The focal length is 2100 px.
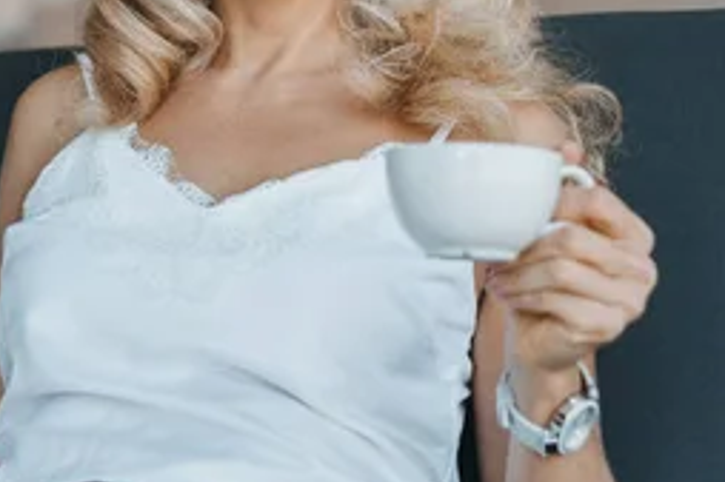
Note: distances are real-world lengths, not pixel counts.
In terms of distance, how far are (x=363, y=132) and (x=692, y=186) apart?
24 cm

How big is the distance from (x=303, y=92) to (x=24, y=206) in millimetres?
239

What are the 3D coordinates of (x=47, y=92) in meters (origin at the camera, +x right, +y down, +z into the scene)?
(-0.26, -0.12, 1.70)

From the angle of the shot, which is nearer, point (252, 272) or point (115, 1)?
point (252, 272)

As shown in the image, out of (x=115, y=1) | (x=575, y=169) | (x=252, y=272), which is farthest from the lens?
(x=115, y=1)

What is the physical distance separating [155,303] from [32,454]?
0.43 ft

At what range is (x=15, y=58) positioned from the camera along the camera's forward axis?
6.10ft

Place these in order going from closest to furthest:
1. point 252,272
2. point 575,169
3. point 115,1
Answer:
1. point 575,169
2. point 252,272
3. point 115,1

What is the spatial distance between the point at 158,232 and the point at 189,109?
0.67 feet

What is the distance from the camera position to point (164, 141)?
5.23 feet

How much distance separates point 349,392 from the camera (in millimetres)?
1390

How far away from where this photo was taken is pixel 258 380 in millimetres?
1369

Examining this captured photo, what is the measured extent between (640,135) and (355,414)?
0.34 metres

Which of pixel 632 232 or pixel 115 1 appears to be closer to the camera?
pixel 632 232

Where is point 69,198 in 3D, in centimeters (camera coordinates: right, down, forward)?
(-22, -3, 155)

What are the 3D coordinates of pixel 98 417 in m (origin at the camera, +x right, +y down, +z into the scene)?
(-0.17, 0.12, 1.38)

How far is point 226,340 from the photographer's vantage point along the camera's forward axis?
137cm

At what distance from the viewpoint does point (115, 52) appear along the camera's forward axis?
5.45 feet

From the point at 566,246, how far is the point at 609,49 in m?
0.50

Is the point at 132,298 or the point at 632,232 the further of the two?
the point at 132,298

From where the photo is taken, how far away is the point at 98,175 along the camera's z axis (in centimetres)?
152

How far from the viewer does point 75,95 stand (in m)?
1.67

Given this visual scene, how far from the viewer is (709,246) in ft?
5.02
